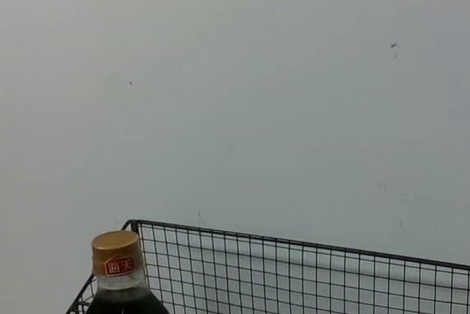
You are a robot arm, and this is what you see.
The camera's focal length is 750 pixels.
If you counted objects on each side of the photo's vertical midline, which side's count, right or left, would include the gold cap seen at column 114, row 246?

Left.

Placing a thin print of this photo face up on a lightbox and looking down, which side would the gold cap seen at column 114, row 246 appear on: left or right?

Left.

